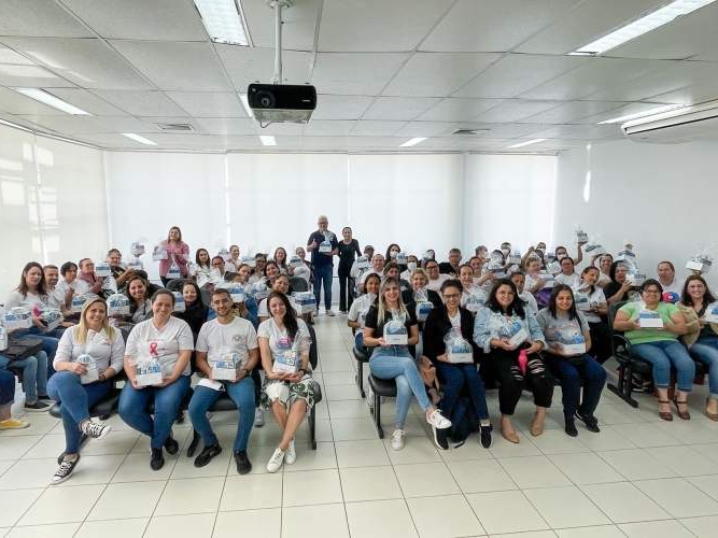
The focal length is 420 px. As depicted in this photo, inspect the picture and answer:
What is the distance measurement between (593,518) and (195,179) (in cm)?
763

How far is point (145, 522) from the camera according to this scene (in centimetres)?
234

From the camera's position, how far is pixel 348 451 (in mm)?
3089

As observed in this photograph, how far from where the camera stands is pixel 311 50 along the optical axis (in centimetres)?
274

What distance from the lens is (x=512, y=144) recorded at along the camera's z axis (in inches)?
288

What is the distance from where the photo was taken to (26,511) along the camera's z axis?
241cm

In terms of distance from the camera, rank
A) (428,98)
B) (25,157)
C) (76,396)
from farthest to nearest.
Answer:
(25,157) > (428,98) > (76,396)

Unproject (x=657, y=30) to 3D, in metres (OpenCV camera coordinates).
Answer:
(1.74, -1.40, 2.50)

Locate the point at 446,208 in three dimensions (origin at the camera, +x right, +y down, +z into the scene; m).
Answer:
(1.75, -1.23, 8.51)

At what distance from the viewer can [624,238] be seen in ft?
22.0

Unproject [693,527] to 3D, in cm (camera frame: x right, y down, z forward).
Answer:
(187, 145, 239)

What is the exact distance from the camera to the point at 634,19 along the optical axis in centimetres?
238

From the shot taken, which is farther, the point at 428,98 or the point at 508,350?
the point at 428,98

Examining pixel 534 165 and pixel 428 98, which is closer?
pixel 428 98

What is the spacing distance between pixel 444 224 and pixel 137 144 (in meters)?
5.84

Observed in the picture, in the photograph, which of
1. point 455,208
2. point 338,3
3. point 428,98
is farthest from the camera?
point 455,208

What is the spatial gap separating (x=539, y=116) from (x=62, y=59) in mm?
4668

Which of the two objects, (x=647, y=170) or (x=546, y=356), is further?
(x=647, y=170)

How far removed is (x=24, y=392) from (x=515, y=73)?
16.2 feet

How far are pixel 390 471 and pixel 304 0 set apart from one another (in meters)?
2.87

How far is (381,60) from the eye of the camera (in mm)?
2957

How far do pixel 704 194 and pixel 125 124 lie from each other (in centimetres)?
732

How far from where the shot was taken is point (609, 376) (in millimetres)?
4573
